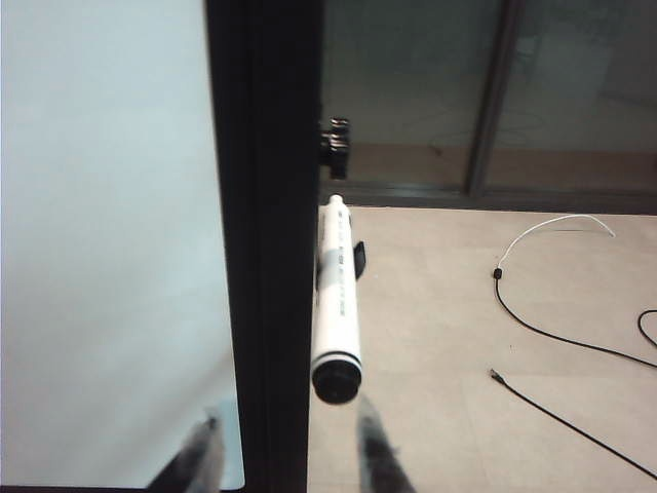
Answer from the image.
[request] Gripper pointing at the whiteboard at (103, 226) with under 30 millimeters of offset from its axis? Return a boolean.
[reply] false
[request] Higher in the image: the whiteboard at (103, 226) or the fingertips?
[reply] The whiteboard at (103, 226).
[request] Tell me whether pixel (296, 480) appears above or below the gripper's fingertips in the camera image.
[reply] Below.
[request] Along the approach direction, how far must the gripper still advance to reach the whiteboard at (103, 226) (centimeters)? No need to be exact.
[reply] Roughly 9 centimeters.
